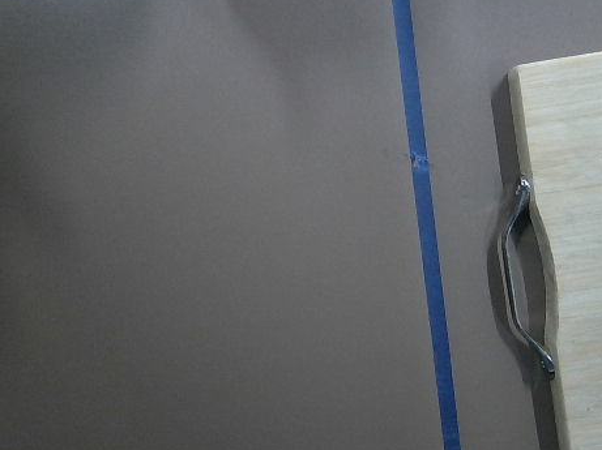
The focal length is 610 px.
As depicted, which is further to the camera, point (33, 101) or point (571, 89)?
point (33, 101)

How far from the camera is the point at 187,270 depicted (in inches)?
14.29

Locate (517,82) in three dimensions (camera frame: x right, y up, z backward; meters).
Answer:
(0.122, 0.080, -0.335)

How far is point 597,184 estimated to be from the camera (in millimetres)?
332

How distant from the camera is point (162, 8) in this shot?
356 millimetres

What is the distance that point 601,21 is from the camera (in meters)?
0.341

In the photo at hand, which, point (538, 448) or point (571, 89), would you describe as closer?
point (571, 89)

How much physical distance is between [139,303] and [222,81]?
14.0cm

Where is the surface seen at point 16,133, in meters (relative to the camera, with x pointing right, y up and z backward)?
(-0.166, 0.054, -0.365)

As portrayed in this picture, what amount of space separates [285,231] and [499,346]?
14.4cm

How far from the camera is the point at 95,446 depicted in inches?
14.61

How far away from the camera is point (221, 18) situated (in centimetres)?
35.4

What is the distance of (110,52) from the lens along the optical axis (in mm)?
359

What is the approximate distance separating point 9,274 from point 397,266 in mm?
229

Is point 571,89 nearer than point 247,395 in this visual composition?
Yes

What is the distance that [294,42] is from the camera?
1.157ft

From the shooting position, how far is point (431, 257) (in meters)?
0.354

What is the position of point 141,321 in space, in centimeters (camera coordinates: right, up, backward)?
(-9.4, -5.7, -36.6)

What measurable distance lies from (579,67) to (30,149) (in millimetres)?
318

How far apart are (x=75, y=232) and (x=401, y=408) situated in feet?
0.719

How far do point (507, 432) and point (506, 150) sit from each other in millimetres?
167
